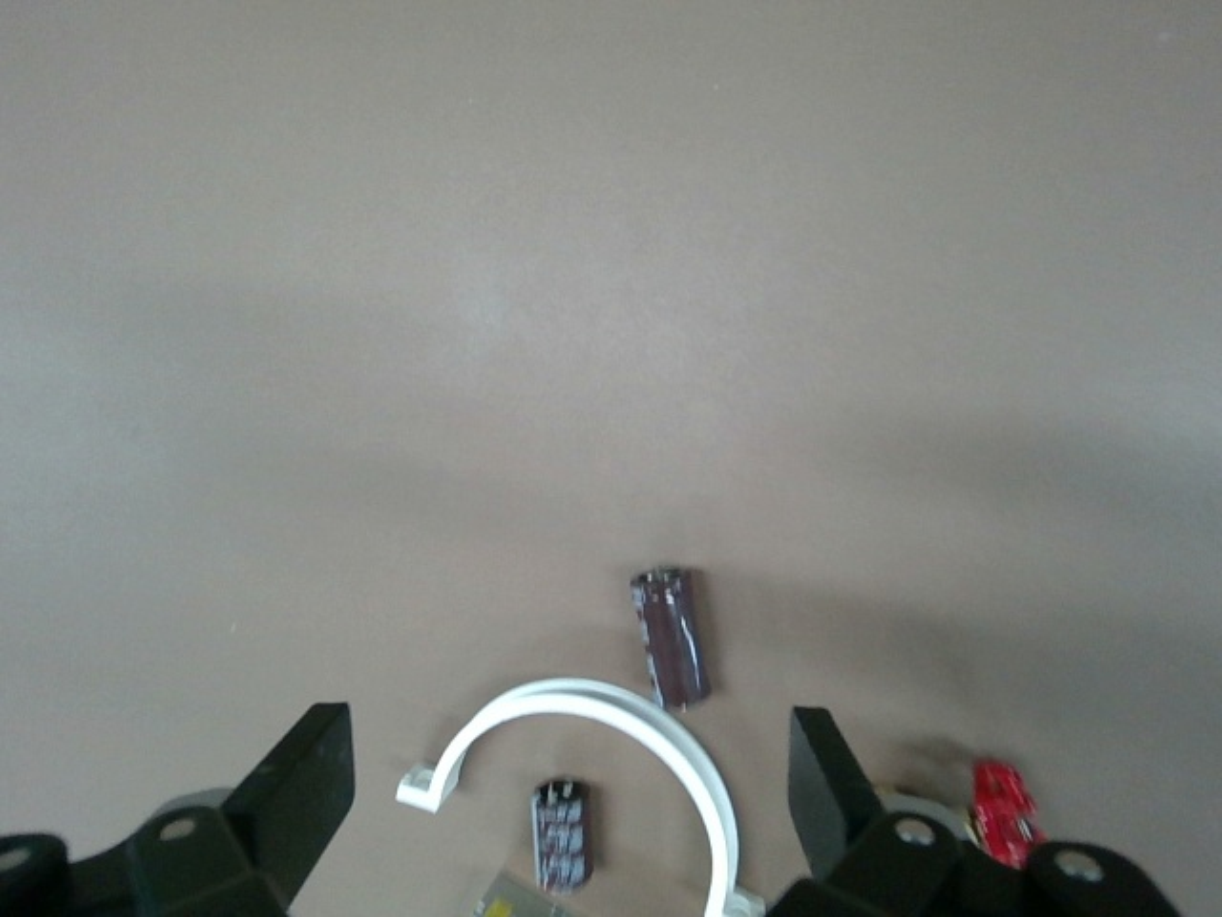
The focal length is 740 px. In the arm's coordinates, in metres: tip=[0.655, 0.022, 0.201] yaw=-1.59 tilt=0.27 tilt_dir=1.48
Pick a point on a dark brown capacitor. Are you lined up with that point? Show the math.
Dark brown capacitor: pixel (663, 597)
Where the gripper would land: (707, 564)
Offset right in the picture ≈ -0.018 m
Offset up in the picture ≈ -0.012 m
Picture right, in the arm's axes = (cos(yaw), sin(yaw)) = (cos(-1.59), sin(-1.59)) = (-0.019, -1.000)
Picture up, in the arm's axes = (-sin(yaw), cos(yaw)) = (1.000, -0.019)
Move = offset right × picture right + offset up × picture up = -0.018 × (-0.019, -1.000) + (-0.012) × (1.000, -0.019) = (-0.012, 0.018) m
New position = tip + move = (0.655, 0.022) + (-0.012, 0.018) = (0.643, 0.040) m
Distance to move = √((-0.012)² + 0.018²) = 0.022 m
Lined up (within 0.02 m)? 0.022 ≥ 0.02, so no
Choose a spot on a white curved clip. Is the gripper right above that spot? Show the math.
White curved clip: pixel (600, 702)
Where the gripper would land: (707, 564)
Offset right in the picture ≈ -0.050 m
Offset up in the picture ≈ -0.066 m
Picture right, in the arm's axes = (cos(yaw), sin(yaw)) = (cos(-1.59), sin(-1.59)) = (-0.019, -1.000)
Picture up, in the arm's axes = (-sin(yaw), cos(yaw)) = (1.000, -0.019)
Move = offset right × picture right + offset up × picture up = -0.050 × (-0.019, -1.000) + (-0.066) × (1.000, -0.019) = (-0.065, 0.051) m
New position = tip + move = (0.655, 0.022) + (-0.065, 0.051) = (0.590, 0.073) m
Distance to move = √((-0.065)² + 0.051²) = 0.083 m
Lined up (within 0.02 m)? 0.083 ≥ 0.02, so no
